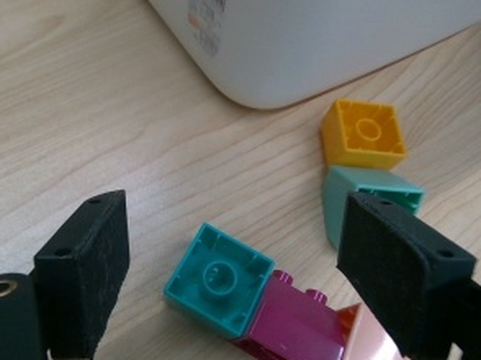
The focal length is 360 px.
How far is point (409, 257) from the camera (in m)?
0.072
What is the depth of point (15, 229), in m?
0.152
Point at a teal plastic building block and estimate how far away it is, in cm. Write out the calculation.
Location: (221, 274)
Edge pixels: (199, 320), (242, 242)
Size in the image = sqrt((242 - 199)**2 + (320 - 242)**2) = 89 px
True size ~ 3.2 cm
Depth = focal length * true size / size in the image = 360 * 3.2 / 89 = 12.9 cm
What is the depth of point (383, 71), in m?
0.226
